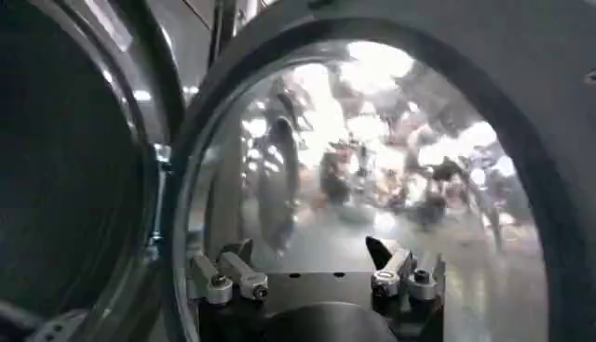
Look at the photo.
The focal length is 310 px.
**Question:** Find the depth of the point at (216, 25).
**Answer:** 57.7 centimetres

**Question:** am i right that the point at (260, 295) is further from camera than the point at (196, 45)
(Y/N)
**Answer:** N

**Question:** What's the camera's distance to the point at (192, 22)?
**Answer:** 50.5 centimetres

